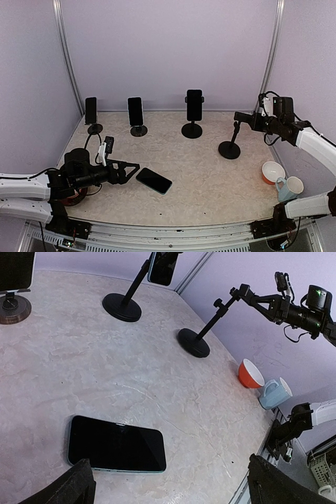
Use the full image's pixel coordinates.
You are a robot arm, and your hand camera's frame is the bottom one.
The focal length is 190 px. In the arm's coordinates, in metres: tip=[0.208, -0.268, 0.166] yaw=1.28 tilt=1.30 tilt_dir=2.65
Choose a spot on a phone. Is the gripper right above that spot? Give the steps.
Phone: pixel (116, 443)
Going straight down, the gripper lands at: (99, 495)
Error right in the picture ~ 0.011 m
Error up in the picture ~ 0.075 m
Picture right, in the arm's axes = (cos(yaw), sin(yaw)) = (cos(1.28), sin(1.28)) = (0.287, 0.958)
Picture up, in the arm's axes = (-sin(yaw), cos(yaw)) = (-0.958, 0.287)
Move = error right * picture right + error up * picture up = 0.011 * (0.287, 0.958) + 0.075 * (-0.958, 0.287) = (-0.069, 0.032) m
Goal = tip + move = (0.208, -0.268) + (-0.069, 0.032) = (0.139, -0.236) m
Length of the move = sqrt((-0.069)**2 + 0.032**2) = 0.076 m
Lined up (within 0.02 m)? 0.076 >= 0.02, so no
